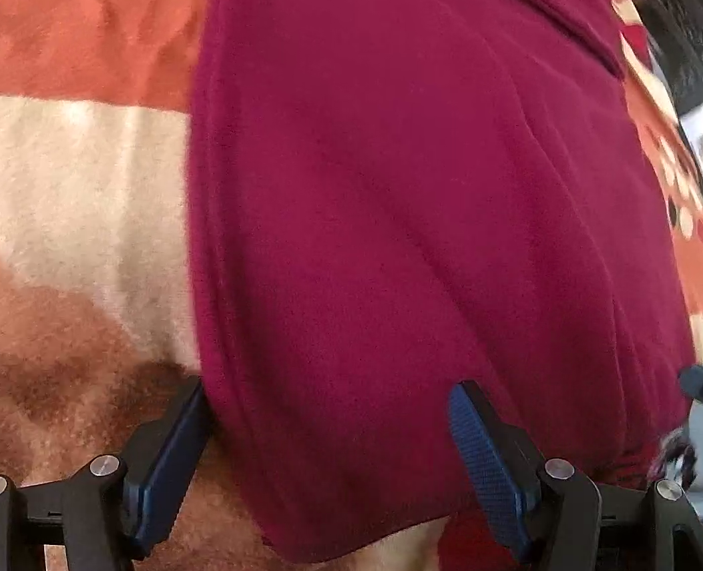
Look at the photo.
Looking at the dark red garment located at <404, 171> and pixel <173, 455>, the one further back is the dark red garment located at <404, 171>.
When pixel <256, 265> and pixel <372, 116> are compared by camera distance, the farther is pixel <372, 116>.
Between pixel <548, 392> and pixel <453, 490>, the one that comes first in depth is pixel <453, 490>.
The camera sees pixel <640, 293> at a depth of 8.4 in.
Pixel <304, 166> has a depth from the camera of 5.3 in.
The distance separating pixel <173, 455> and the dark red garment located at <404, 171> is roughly 4.8 in.
